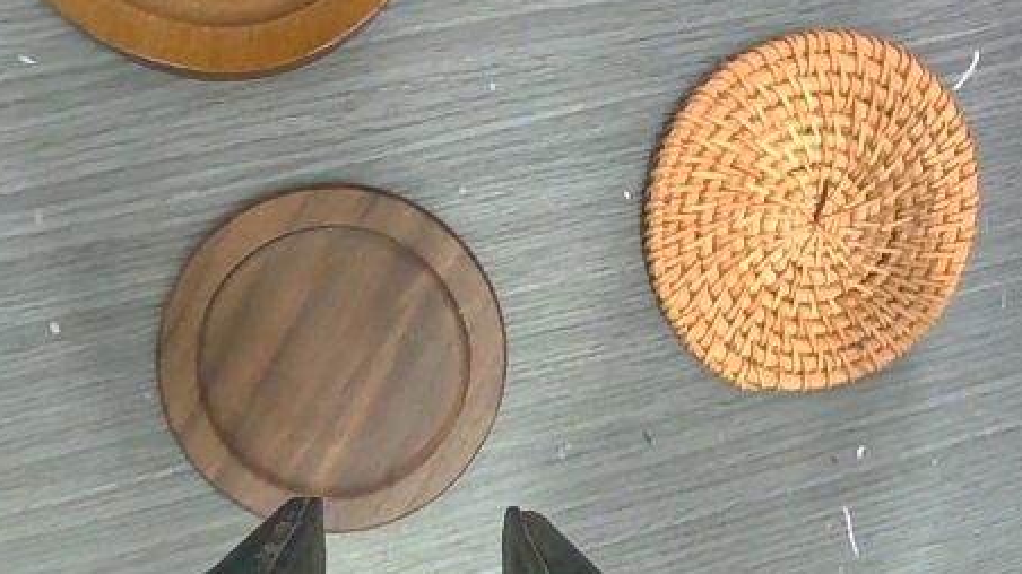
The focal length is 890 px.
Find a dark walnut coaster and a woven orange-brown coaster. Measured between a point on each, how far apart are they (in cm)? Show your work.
Dark walnut coaster: at (335, 353), depth ≈ 22.7 cm
Woven orange-brown coaster: at (812, 211), depth ≈ 24.3 cm
Difference across the image ≈ 13.6 cm
Depth difference = 24.3 - 22.7 = 1.6 cm
Total distance = sqrt(difference across the image^2 + depth difference^2) = sqrt(13.6^2 + 1.6^2) = 13.7 cm
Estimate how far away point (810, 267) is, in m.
0.246
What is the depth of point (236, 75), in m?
0.210
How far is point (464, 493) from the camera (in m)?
0.247
